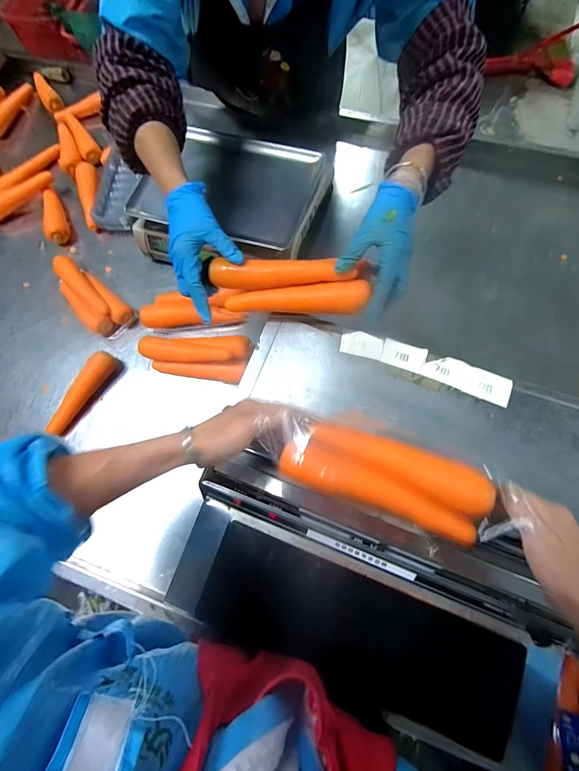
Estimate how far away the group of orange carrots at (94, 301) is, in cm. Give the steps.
Edge pixels: (52, 260), (130, 326)
Physical size ≈ 21.3 cm
Apparent size = √((130 - 52)² + (326 - 260)²) = 102 px
Focal length ≈ 340 px
Distance from the camera = focal length · physical size / apparent size = 340 · 21.3 / 102 = 71.0 cm
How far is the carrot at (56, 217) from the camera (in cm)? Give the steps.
Edge pixels: (50, 188), (60, 246)
Physical size ≈ 13.7 cm
Apparent size = √((60 - 50)² + (246 - 188)²) = 59 px
Distance from the camera = focal length · physical size / apparent size = 340 · 13.7 / 59 = 78.9 cm
